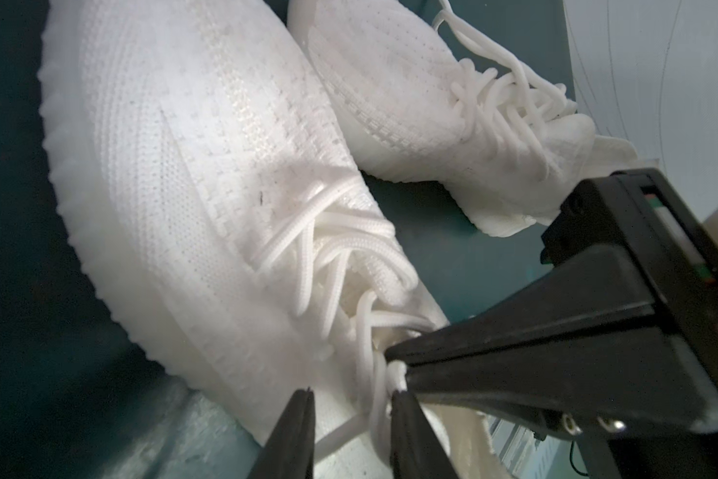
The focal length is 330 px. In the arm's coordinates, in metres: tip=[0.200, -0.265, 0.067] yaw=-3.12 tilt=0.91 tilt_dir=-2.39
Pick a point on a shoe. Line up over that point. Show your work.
Shoe: at (250, 272)
Going straight down, the gripper lands at: (338, 402)
Gap right in the image ≈ -0.023 m
Gap up in the image ≈ 0.039 m
Image right, in the arm's axes = (cos(yaw), sin(yaw)) = (cos(-3.12), sin(-3.12)) = (-1.000, -0.022)
Image up, in the arm's axes = (-sin(yaw), cos(yaw)) = (0.022, -1.000)
Move = gap right · image right + gap up · image up = -0.023 · (-1.000, -0.022) + 0.039 · (0.022, -1.000) = (0.024, -0.038) m
Target = tip + move = (0.200, -0.265) + (0.024, -0.038) = (0.224, -0.303) m
Distance to move = √(0.024² + (-0.038)²) = 0.045 m
Already lined up (within 0.02 m)? 0.045 ≥ 0.02, so no
